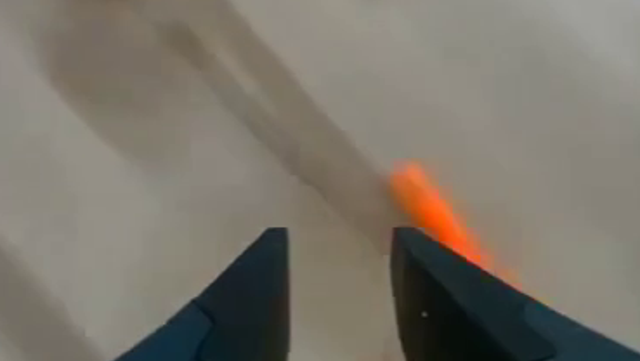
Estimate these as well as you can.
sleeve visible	NO.
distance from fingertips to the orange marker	2.8 inches.
